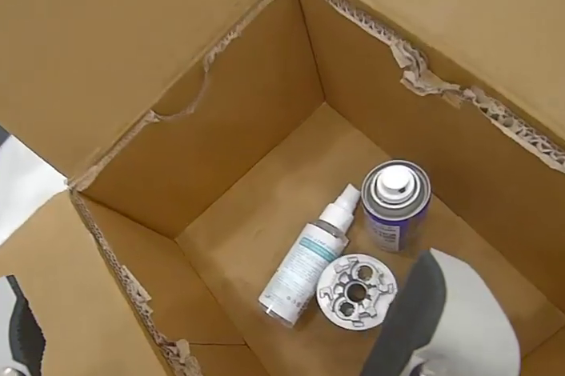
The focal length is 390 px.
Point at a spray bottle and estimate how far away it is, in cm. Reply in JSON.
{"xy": [307, 267], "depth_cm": 32.9}
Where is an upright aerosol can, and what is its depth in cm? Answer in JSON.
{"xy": [396, 198], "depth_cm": 25.8}
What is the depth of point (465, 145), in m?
0.24
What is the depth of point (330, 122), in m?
0.39
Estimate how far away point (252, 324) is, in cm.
37.0
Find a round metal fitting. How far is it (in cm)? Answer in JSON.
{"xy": [356, 292], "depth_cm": 29.4}
